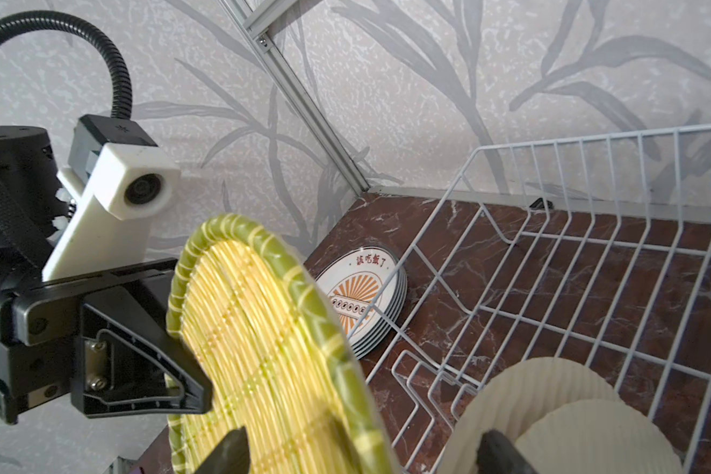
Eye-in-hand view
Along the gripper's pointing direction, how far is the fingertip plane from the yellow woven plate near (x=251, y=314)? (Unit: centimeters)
4.4 cm
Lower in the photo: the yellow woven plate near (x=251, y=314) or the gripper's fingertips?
the gripper's fingertips
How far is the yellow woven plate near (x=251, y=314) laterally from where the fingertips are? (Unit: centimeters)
left by 4.1 cm
